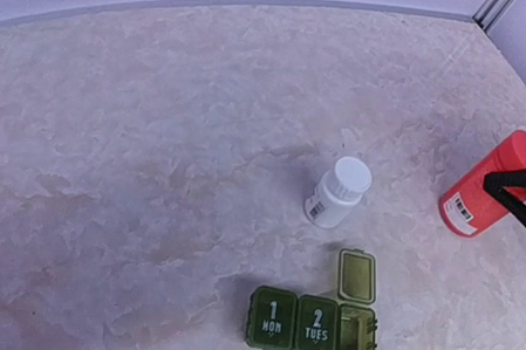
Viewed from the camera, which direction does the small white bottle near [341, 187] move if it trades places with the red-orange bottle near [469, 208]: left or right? right
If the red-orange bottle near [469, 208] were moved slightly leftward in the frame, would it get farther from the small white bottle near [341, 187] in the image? no
